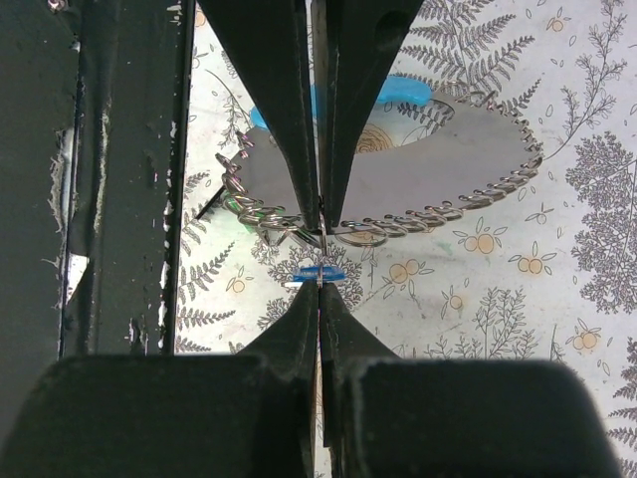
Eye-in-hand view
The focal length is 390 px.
> Who's farther from the camera here, the curled grey fabric strap at pixel <438, 148> or the spot at <157, 119>?
the spot at <157, 119>
> Which is the more faraway one, the spot at <27, 454> or the spot at <468, 270>?
the spot at <468, 270>
> So how far away from us is the spot at <465, 330> in this picture? A rough figure will do.
roughly 25cm
> The spot at <465, 330> is how far from the curled grey fabric strap at pixel <438, 148>? A rough figure will do.
roughly 12cm
> Determine the distance from the spot at <116, 297> to the spot at <157, 119>. A rough figure will do.
roughly 11cm
> How far back from the lens is the spot at <114, 180>? A rough figure will do.
roughly 24cm
